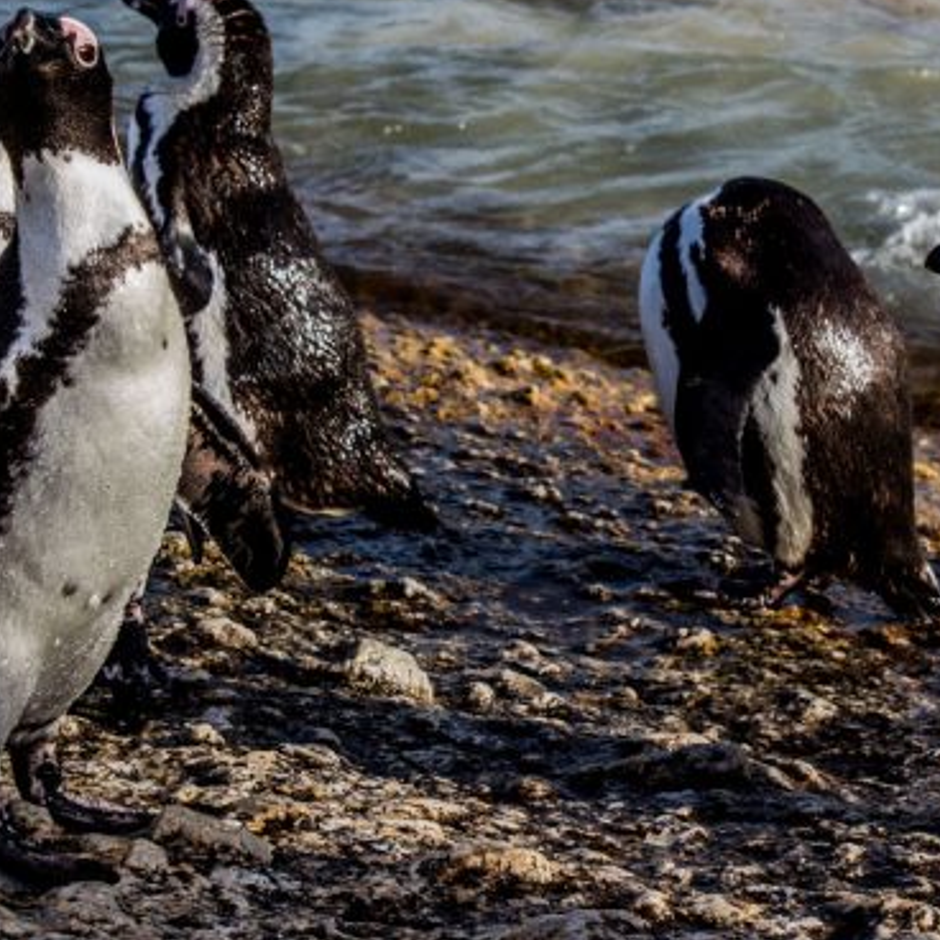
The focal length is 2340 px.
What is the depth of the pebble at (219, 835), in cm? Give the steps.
Endpoints: (155, 821), (273, 848)
Actual size ≈ 18.0 cm
Size in pixels = √((273 − 155)² + (848 − 821)²) = 121 px
Distance = focal length × actual size ÷ size in pixels = 2340 × 18.0 ÷ 121 = 348.1 cm
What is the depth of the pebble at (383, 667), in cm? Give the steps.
Endpoints: (344, 661), (435, 695)
Actual size ≈ 18.1 cm
Size in pixels = √((435 − 344)² + (695 − 661)²) = 97 px
Distance = focal length × actual size ÷ size in pixels = 2340 × 18.1 ÷ 97 = 436.6 cm
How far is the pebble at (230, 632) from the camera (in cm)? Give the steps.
Endpoints: (198, 618), (253, 648)
Actual size ≈ 12.1 cm
Size in pixels = √((253 − 198)² + (648 − 618)²) = 63 px
Distance = focal length × actual size ÷ size in pixels = 2340 × 12.1 ÷ 63 = 449.4 cm
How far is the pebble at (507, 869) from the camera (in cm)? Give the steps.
Endpoints: (435, 870), (563, 870)
Actual size ≈ 19.0 cm
Size in pixels = 563 − 435 = 128 px
Distance = focal length × actual size ÷ size in pixels = 2340 × 19.0 ÷ 128 = 347.3 cm
